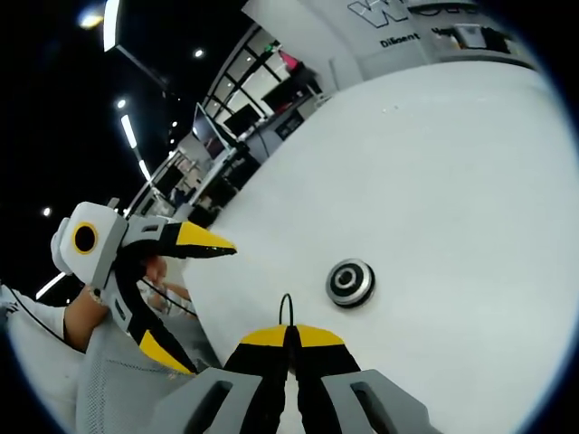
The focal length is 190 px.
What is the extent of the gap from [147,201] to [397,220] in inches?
233.60

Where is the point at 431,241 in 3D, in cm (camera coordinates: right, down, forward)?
(12.2, 1.0, 13.5)

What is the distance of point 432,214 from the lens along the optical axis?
5.82 inches

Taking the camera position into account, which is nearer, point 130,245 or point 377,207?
point 130,245

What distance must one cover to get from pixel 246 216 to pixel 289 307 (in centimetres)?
28.8

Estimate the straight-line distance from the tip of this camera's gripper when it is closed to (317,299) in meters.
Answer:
0.058

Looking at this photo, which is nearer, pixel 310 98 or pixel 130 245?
pixel 130 245

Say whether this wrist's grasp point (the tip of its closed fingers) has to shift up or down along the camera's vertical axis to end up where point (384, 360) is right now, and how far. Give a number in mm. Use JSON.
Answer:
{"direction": "down", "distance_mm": 33}

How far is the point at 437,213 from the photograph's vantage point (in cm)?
14.5

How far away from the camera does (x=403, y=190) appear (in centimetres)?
19.1

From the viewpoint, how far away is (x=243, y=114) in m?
2.306

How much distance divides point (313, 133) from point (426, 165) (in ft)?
1.465

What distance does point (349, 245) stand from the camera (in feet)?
0.643

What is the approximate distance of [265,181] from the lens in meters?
0.520

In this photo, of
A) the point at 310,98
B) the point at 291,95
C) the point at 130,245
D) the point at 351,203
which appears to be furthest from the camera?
the point at 291,95

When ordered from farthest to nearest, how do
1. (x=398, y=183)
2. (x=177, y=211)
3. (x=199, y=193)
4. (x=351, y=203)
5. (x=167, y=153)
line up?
(x=167, y=153), (x=177, y=211), (x=199, y=193), (x=351, y=203), (x=398, y=183)

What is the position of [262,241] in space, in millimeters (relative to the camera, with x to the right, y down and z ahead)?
(-48, 19, 314)

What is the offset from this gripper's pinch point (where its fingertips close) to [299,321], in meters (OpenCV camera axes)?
(0.004, 0.028, 0.048)

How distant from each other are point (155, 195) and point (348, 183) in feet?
18.965

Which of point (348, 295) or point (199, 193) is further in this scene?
point (199, 193)

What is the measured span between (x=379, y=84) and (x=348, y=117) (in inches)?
13.58

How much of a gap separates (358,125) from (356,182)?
0.757 feet

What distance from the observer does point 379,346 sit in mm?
113

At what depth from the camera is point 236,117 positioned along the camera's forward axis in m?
2.264

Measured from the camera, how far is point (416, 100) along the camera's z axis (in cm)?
29.8

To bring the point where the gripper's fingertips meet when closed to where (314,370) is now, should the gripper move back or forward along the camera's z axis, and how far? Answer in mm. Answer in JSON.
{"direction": "back", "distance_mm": 69}

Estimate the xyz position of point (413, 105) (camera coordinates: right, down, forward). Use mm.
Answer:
(271, -278, 290)
